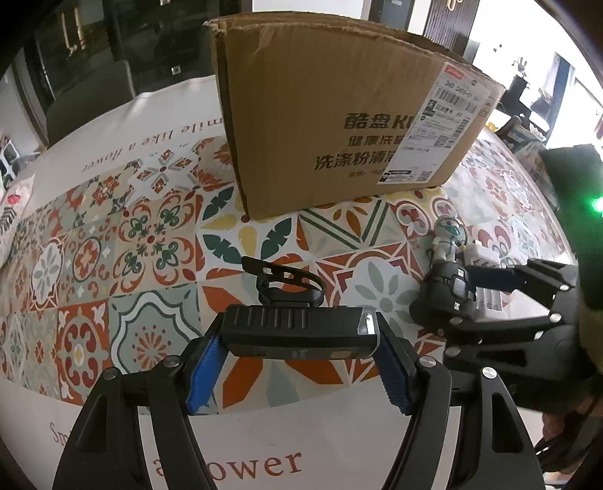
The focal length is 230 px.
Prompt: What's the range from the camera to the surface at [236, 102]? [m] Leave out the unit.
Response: 0.096

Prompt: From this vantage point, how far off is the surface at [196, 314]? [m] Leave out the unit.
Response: 0.156

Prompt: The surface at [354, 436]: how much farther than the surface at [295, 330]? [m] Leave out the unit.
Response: 0.026

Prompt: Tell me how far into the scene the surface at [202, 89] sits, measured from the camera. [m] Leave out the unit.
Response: 0.338

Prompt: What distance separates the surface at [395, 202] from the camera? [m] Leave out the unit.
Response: 0.216

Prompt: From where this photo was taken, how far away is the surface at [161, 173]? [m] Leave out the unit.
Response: 0.222

